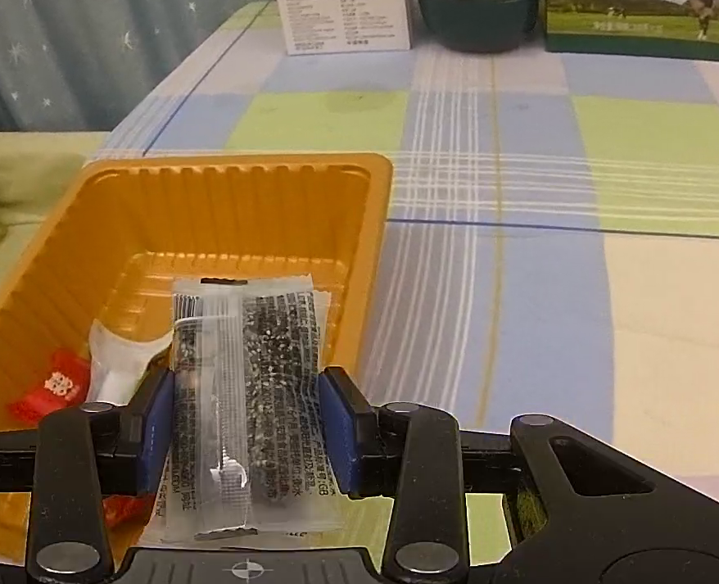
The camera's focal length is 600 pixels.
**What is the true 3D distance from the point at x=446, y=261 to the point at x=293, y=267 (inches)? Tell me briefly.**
roughly 3.9 in

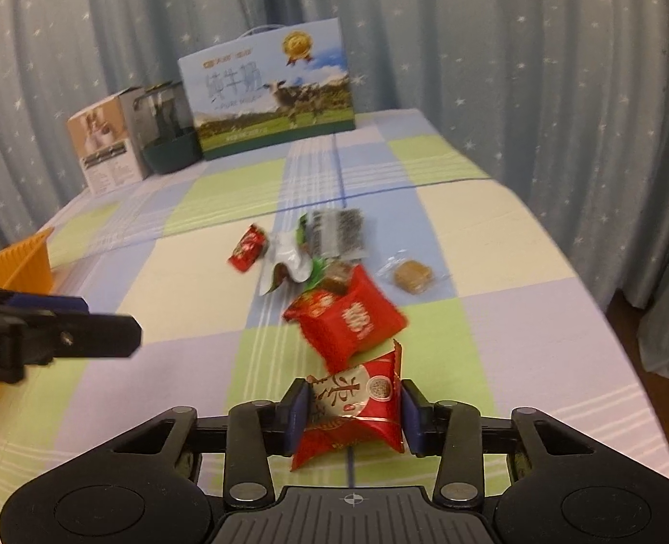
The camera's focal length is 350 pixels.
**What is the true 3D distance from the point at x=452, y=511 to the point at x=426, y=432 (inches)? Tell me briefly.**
roughly 1.7 in

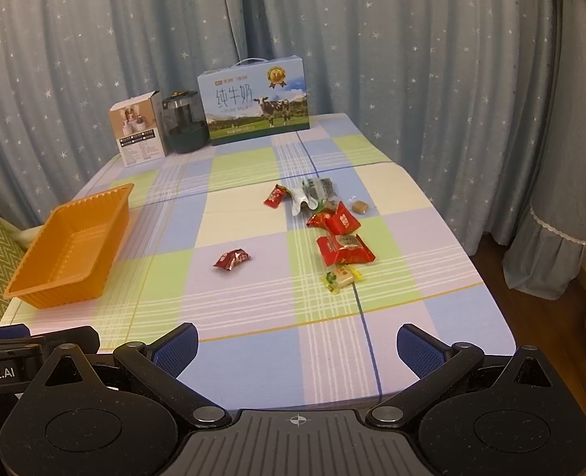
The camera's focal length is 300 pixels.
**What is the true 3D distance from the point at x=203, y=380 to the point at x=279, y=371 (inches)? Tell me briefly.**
roughly 3.3 in

